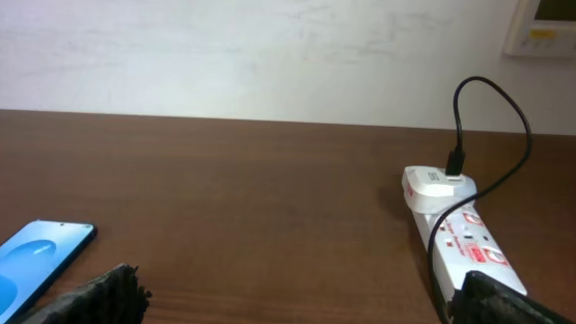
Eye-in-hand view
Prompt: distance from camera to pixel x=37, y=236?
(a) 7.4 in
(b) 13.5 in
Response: (b) 13.5 in

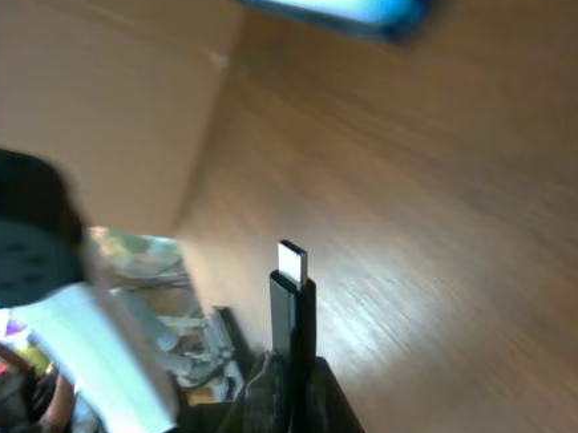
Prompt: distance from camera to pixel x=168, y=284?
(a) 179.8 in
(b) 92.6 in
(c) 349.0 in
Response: (b) 92.6 in

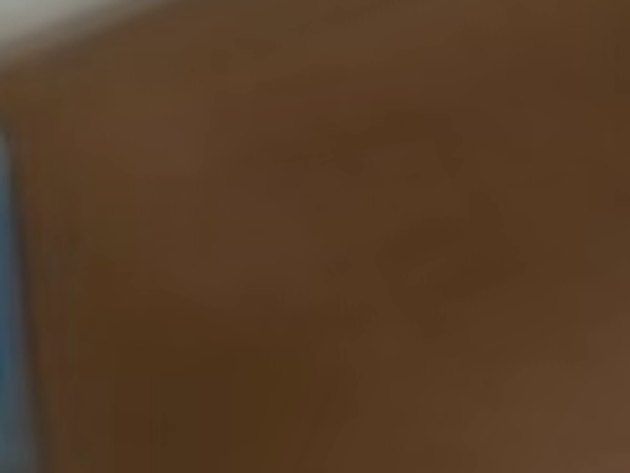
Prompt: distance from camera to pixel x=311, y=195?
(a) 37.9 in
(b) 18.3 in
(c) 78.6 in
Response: (b) 18.3 in

